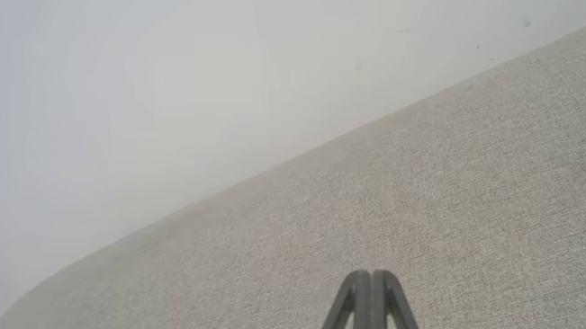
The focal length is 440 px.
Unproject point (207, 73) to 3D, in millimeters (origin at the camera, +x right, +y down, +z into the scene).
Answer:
(-119, -129, 678)

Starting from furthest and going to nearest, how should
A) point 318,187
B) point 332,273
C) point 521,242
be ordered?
1. point 318,187
2. point 332,273
3. point 521,242

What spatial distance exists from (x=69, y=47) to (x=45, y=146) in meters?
0.179

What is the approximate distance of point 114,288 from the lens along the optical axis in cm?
46.4

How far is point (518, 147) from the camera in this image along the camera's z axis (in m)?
0.275

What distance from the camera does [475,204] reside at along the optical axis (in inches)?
10.06

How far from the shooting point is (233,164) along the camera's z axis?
0.757m

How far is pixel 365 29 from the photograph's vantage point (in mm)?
604

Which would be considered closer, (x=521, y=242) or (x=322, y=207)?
(x=521, y=242)

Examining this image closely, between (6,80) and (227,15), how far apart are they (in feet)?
1.159

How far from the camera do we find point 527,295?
7.58 inches

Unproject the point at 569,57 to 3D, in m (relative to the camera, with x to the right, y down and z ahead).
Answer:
(0.222, -0.089, 0.336)

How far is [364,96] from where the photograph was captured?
2.152ft

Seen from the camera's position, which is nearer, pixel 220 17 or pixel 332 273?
pixel 332 273

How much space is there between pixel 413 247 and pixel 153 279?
0.877ft

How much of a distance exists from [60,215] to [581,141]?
31.92 inches

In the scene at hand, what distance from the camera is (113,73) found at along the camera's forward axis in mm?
699

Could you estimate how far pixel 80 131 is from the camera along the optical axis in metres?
0.757

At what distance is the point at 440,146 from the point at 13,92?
2.198 ft

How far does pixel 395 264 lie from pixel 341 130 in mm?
452

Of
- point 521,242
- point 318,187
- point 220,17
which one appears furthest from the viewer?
point 220,17

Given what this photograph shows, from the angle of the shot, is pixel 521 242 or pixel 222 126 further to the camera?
pixel 222 126

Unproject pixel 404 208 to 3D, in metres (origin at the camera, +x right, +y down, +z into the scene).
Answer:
(0.074, 0.030, 0.290)
